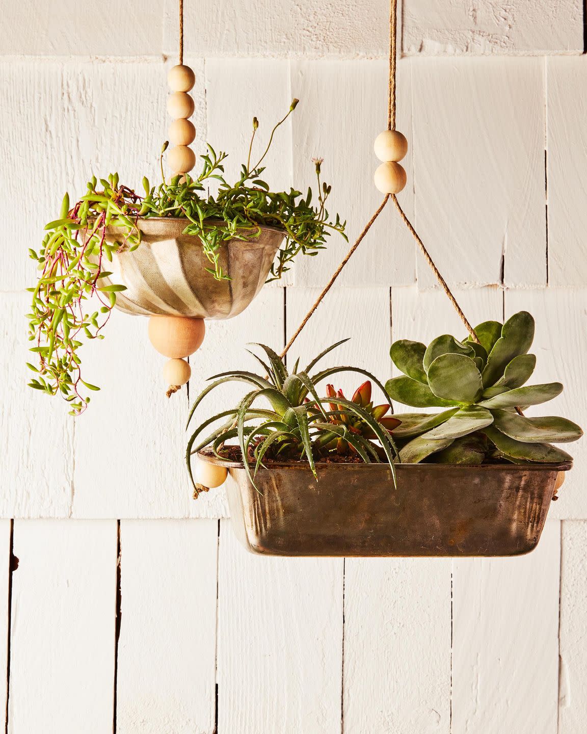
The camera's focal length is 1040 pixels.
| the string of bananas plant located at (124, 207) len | 0.24 metres |
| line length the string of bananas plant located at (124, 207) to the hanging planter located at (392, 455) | 0.25 metres |
